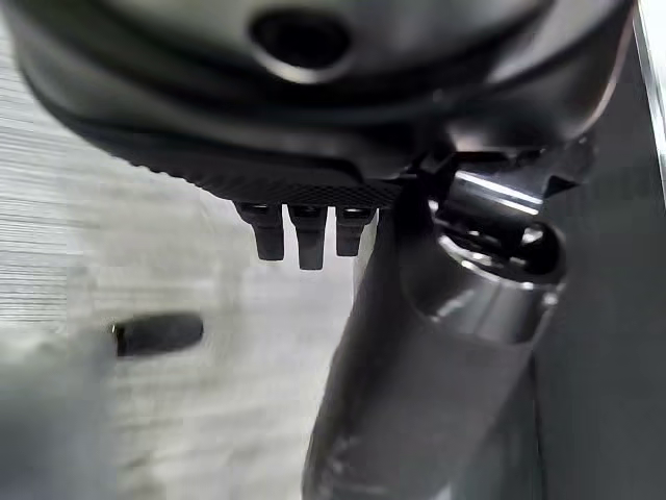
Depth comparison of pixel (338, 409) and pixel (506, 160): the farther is pixel (338, 409).
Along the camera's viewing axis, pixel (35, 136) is 0.478 m out.
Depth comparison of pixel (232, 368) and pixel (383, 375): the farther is pixel (232, 368).
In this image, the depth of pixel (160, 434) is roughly 0.511 m.
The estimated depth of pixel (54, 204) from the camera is 0.480 m.
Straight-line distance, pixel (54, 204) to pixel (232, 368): 0.376 m.
